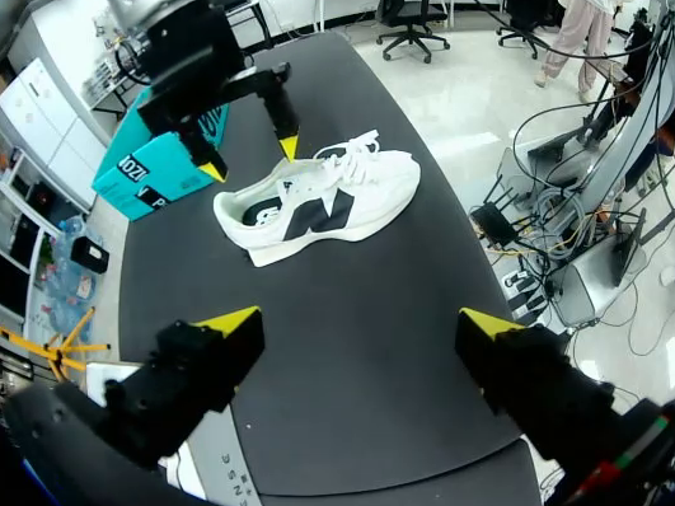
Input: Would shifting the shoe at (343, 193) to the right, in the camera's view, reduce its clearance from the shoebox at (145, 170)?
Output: no
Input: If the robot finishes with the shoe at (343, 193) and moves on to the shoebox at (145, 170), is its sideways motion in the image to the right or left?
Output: left
